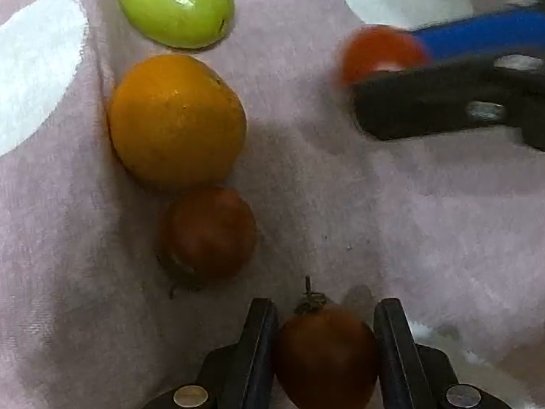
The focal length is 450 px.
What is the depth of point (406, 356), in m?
0.09
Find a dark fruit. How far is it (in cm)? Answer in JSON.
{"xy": [326, 365], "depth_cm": 10.1}
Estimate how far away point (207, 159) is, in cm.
12.3
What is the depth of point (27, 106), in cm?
12.2
